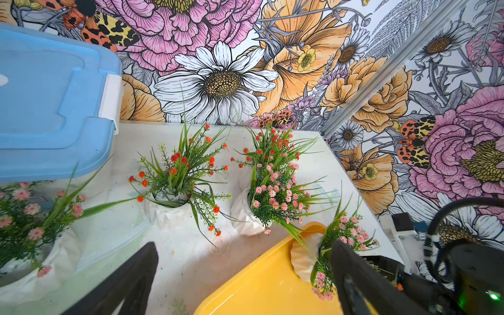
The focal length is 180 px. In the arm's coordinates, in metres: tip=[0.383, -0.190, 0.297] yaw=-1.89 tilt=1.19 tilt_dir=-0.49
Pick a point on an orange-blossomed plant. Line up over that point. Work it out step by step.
Orange-blossomed plant: pixel (179, 174)
Where the gripper would land: (182, 291)
Error right in the picture ≈ -0.047 m
Error up in the picture ≈ 0.130 m
Picture right, in the arm's axes = (cos(yaw), sin(yaw)) = (cos(-1.89), sin(-1.89)) = (-0.314, -0.949)
Picture up, in the arm's axes = (-sin(yaw), cos(yaw)) = (0.949, -0.314)
Move = error right × picture right + error up × picture up = -0.047 × (-0.314, -0.949) + 0.130 × (0.949, -0.314) = (0.138, 0.004) m
Target = tip + move = (0.383, -0.190) + (0.138, 0.004) = (0.521, -0.186) m
Length of the move = √(0.138² + 0.004²) = 0.138 m
Lined up already (within 0.02 m)? 0.138 ≥ 0.02, so no
